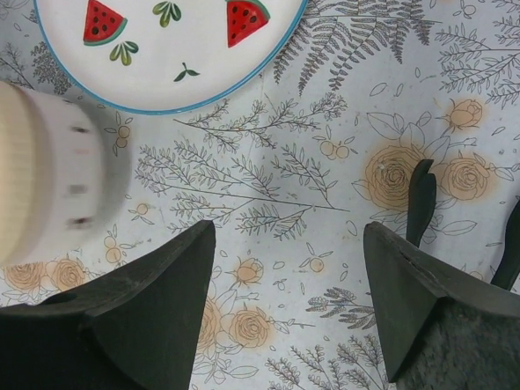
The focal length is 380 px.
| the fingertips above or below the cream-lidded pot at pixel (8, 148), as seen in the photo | below |
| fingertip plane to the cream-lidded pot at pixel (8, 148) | 0.058 meters |
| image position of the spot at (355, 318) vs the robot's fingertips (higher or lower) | lower |
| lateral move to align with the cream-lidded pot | 0.146 meters left |
